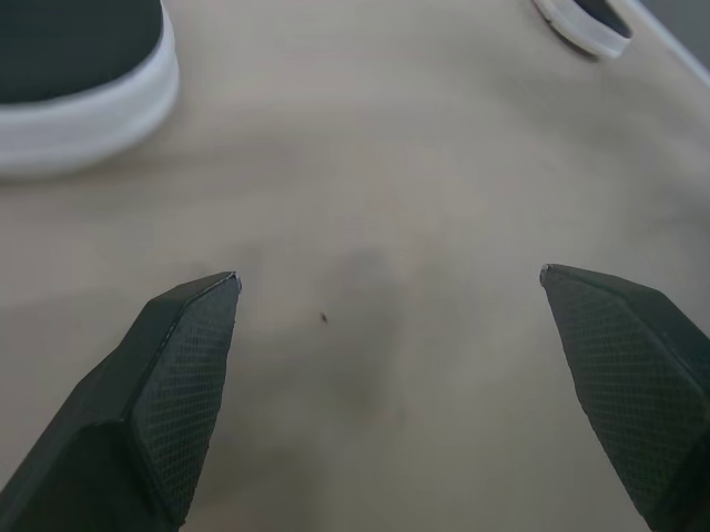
Between the spot at [146, 511] and the spot at [608, 31], the one that comes first in depth is the spot at [146, 511].
The spot at [408, 389] lies at roughly 13.0 cm from the camera.
Straight-line distance, the spot at [110, 130] to the spot at [146, 511]: 10.4 cm.
The depth of the spot at [648, 309] is 6.9 cm.
The estimated distance from the spot at [307, 336] to the spot at [608, 31] is 33.6 cm.
